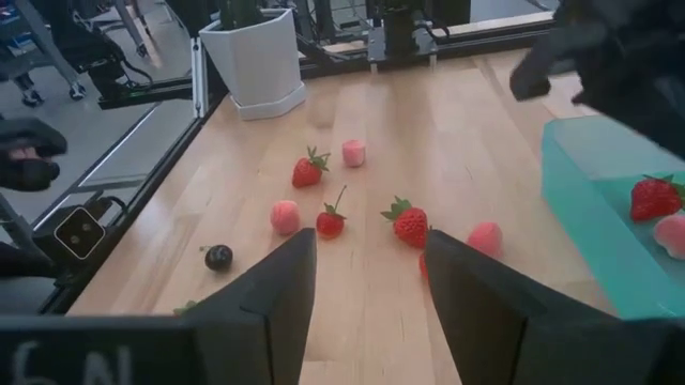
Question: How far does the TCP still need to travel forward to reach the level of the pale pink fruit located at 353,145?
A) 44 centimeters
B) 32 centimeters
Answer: B)

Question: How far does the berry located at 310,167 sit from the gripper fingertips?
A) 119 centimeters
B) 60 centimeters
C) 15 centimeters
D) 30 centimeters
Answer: D)

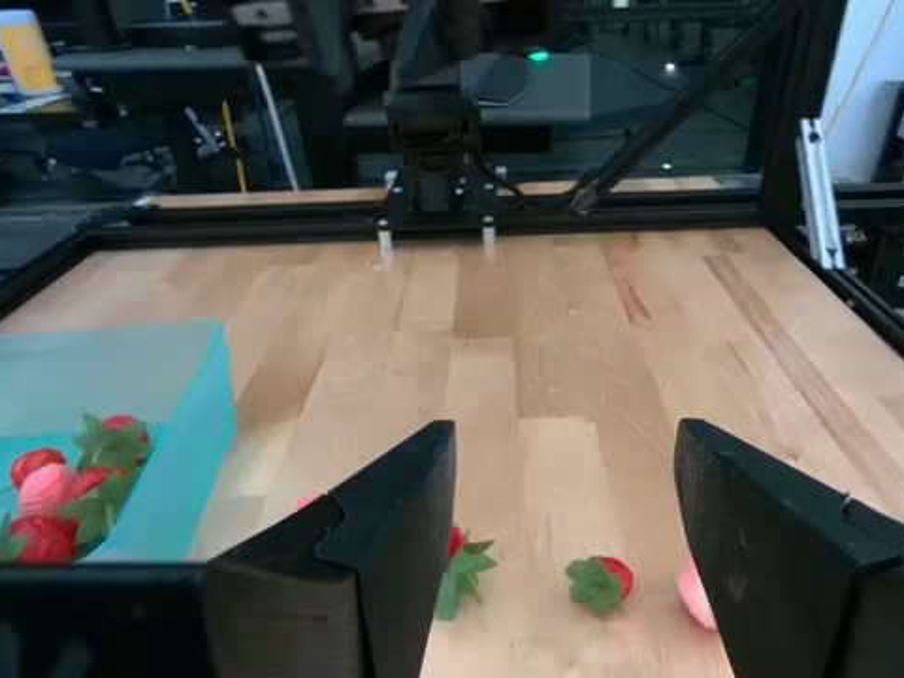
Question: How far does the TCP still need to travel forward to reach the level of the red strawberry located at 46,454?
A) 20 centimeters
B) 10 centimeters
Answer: A)

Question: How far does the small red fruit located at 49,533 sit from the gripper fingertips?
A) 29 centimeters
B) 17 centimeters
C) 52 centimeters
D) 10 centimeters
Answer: A)

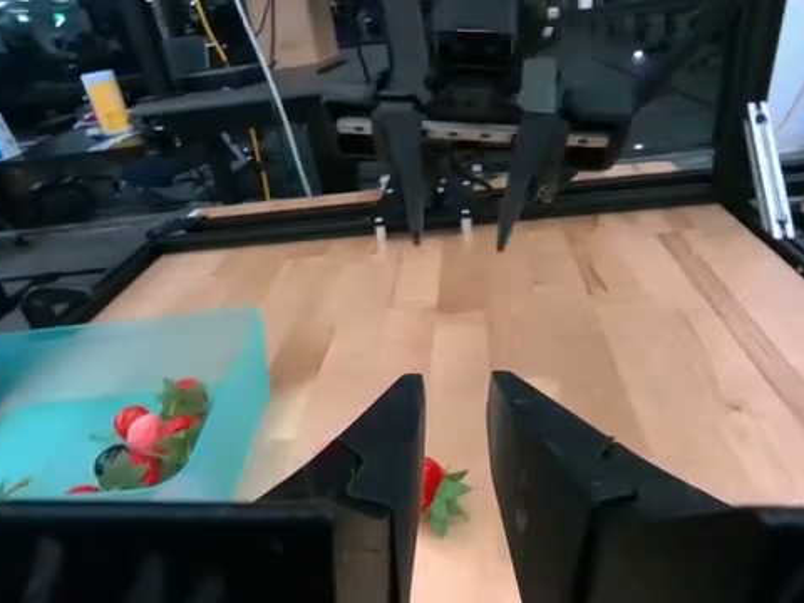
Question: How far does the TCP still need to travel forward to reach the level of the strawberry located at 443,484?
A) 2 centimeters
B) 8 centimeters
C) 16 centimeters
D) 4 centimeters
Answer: C)

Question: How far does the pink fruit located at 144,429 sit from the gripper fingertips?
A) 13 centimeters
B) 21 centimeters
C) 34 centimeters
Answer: C)

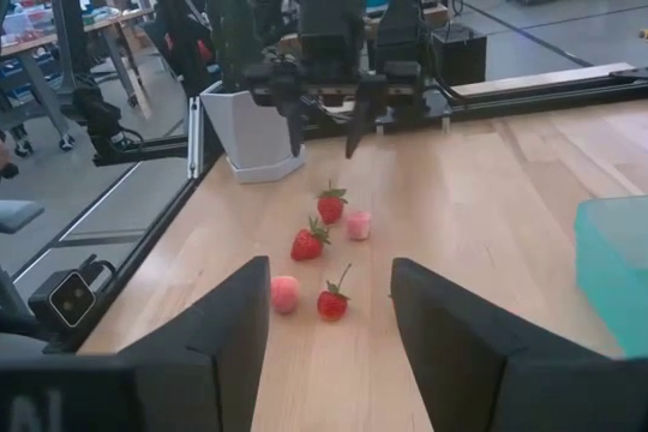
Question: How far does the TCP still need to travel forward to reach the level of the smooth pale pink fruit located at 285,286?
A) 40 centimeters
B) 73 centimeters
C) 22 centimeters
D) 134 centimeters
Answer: C)

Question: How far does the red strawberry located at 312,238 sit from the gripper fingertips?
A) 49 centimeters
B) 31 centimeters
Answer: B)

